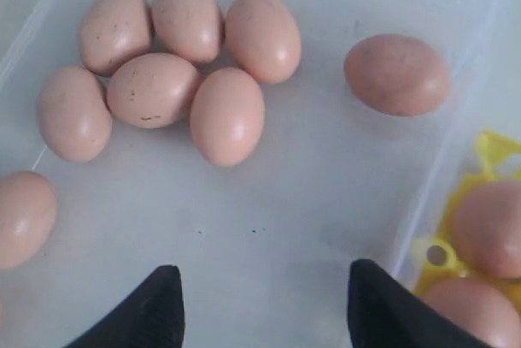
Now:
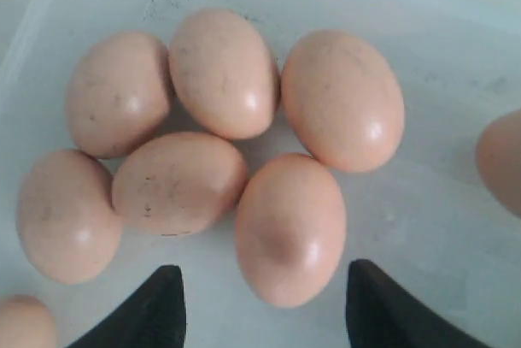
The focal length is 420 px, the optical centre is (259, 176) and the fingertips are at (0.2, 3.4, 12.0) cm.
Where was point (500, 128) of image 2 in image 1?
[359, 46]
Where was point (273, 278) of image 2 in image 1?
[215, 144]
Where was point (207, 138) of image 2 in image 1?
[175, 56]
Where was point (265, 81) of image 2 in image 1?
[214, 18]
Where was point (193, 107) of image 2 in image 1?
[166, 35]
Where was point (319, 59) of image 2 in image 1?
[247, 2]
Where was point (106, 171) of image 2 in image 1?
[103, 83]
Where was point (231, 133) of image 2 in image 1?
[192, 56]
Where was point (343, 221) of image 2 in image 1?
[262, 114]
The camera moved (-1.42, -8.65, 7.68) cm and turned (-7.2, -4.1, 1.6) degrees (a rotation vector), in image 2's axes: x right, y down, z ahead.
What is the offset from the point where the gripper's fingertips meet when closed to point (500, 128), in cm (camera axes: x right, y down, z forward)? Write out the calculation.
Match in image 1: (359, 46)
Lens distortion: small
Without the rotation = (359, 46) rotated by (7.2, 4.1, -1.6) degrees = (393, -21)
Disparity in y = -21 - 128 = -149 px
Pixels from centre = -21 - 176 = -197 px
Depth = (focal length * move down - pixels from centre * move ahead) / disparity = (420 * (-8.65) - (-197) * 7.68) / (-149) = (-3633 - (-1512.96)) / (-149) = -2120.04 / (-149) = 14.2 cm
Right of the camera = (x - centre x) * depth / focal length = (500 - 259) * 14.2 / 420 = 8.1 cm
Down from the camera = (y - centre y) * depth / focal length = (128 - 176) * 14.2 / 420 = -1.6 cm
From the fingertips = (right, down, depth) - fingertips = (8.1, -1.6, 14.2) - (0.2, 3.4, 12.0) = (7.9, -5.0, 2.2) cm
Between the fingers? no
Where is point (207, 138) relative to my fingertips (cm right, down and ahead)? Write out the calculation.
Match in image 1: (175, 56)
Lens distortion: small
Without the rotation = (175, 56) rotated by (7.2, 4.1, -1.6) degrees = (199, 0)
Disparity in y = 0 - 138 = -138 px
Pixels from centre = 0 - 176 = -176 px
Depth = (focal length * move down - pixels from centre * move ahead) / disparity = (420 * (-8.65) - (-176) * 7.68) / (-138) = (-3633 - (-1351.68)) / (-138) = -2281.32 / (-138) = 16.5 cm
Right of the camera = (x - centre x) * depth / focal length = (207 - 259) * 16.5 / 420 = -2.0 cm
Down from the camera = (y - centre y) * depth / focal length = (138 - 176) * 16.5 / 420 = -1.5 cm
From the fingertips = (right, down, depth) - fingertips = (-2.0, -1.5, 16.5) - (0.2, 3.4, 12.0) = (-2.2, -4.9, 4.5) cm
Between the fingers? no
